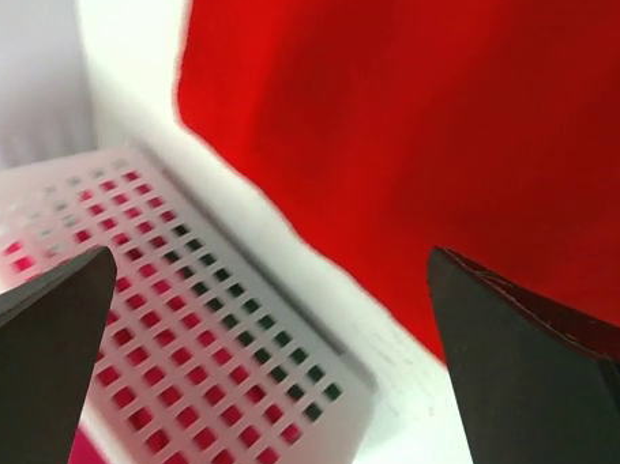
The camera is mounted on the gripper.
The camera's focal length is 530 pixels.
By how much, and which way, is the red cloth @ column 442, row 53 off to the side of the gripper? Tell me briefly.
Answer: Looks like 42 mm to the right.
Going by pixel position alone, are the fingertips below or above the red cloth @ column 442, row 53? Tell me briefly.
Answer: In the image, the fingertips are below the red cloth @ column 442, row 53.
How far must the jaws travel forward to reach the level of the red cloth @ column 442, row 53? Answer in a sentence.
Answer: I'd say 24 mm.
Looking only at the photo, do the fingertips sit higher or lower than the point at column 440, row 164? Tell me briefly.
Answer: In the photo, the fingertips appear lower than the point at column 440, row 164.
